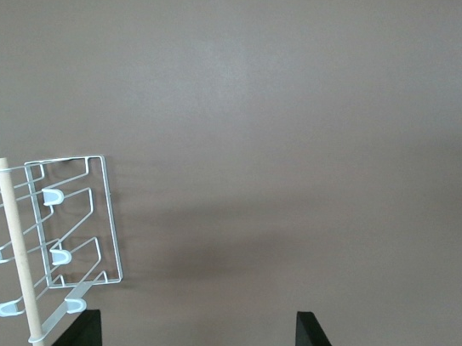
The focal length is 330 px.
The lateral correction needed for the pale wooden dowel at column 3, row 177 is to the left.
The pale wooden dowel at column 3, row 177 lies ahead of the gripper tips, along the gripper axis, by 23.6 cm.
